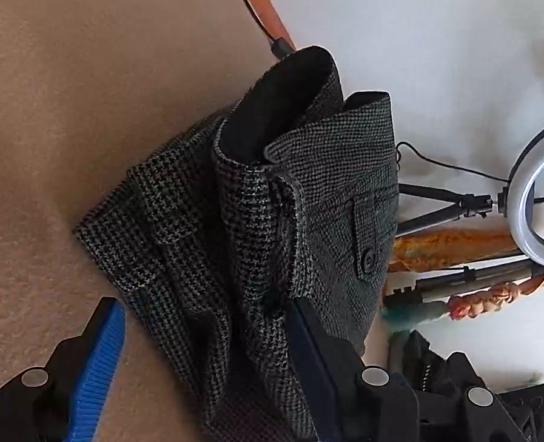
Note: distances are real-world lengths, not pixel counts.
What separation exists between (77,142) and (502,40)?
0.471 m

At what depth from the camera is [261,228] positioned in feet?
0.431

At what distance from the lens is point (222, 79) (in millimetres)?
245

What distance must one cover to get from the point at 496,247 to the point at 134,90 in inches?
22.24

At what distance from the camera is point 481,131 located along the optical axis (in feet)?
1.452

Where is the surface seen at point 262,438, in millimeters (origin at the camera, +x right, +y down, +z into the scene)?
(0, 105, 160)

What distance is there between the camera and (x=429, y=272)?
599 millimetres

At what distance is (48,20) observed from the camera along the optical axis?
0.393ft

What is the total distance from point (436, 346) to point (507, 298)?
319 millimetres

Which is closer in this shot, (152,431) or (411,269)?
(152,431)

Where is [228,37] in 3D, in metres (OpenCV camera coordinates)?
(-0.030, -0.144, 0.268)

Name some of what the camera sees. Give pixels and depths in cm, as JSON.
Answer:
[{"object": "pants", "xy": [273, 230], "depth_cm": 13.2}]

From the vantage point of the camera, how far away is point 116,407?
0.120m

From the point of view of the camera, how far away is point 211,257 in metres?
0.141

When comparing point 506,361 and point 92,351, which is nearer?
point 92,351

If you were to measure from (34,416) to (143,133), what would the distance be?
135mm

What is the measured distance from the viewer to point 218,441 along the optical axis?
0.151 metres

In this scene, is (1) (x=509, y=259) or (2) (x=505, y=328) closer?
(1) (x=509, y=259)
